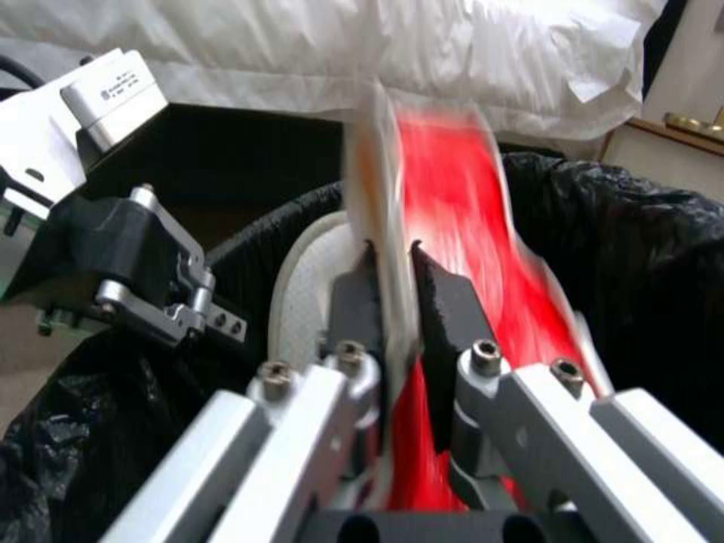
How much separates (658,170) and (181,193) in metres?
1.08

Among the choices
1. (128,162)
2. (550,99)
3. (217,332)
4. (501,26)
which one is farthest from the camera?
(550,99)

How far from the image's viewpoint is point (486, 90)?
2.399 ft

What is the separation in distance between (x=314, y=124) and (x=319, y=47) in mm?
116

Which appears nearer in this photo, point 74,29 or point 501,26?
point 74,29

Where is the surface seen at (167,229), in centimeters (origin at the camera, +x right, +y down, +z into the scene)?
(-8.4, -1.4, 15.6)

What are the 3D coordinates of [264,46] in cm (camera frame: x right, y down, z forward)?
(-13.5, -23.1, 49.4)

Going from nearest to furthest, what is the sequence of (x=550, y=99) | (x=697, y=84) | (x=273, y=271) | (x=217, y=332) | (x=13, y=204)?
(x=13, y=204) < (x=217, y=332) < (x=273, y=271) < (x=550, y=99) < (x=697, y=84)

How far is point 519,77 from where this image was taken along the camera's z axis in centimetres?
77.8

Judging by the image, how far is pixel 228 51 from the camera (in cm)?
47.7

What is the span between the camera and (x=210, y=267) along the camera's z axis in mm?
195

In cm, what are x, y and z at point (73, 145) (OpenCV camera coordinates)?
(-11.7, -3.9, 14.6)

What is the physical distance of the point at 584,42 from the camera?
2.738 feet

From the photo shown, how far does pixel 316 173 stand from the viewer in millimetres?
692

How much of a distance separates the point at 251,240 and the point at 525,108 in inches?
30.58

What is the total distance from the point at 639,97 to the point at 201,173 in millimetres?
1043

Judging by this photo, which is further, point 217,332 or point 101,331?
point 217,332

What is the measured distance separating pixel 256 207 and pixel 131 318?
1.832 feet

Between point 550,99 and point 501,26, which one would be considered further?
point 550,99

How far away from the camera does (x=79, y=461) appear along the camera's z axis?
13.2 centimetres

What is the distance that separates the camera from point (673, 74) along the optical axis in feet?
3.93

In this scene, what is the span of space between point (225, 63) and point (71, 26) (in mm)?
160

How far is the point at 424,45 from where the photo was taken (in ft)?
2.07
